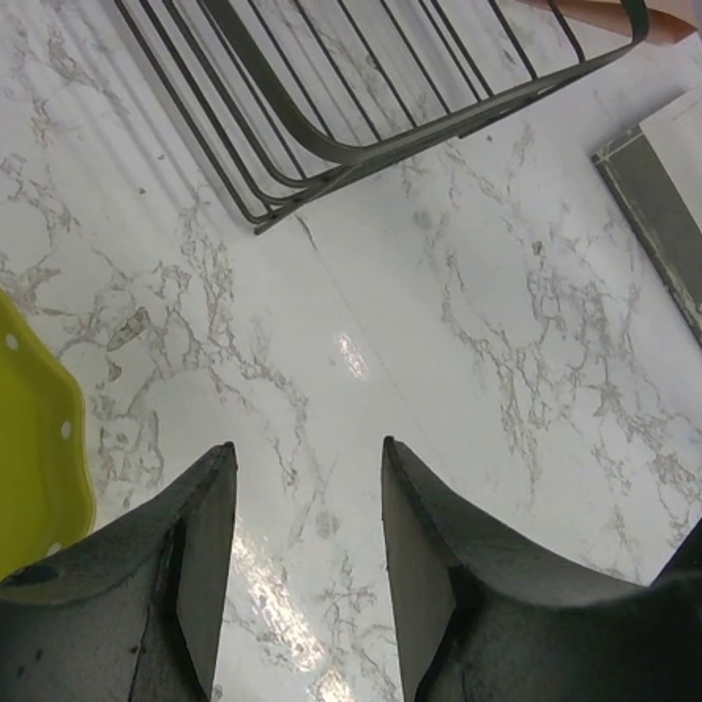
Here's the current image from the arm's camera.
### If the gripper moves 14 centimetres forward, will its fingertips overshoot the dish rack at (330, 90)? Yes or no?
no

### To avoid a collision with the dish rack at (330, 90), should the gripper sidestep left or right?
left

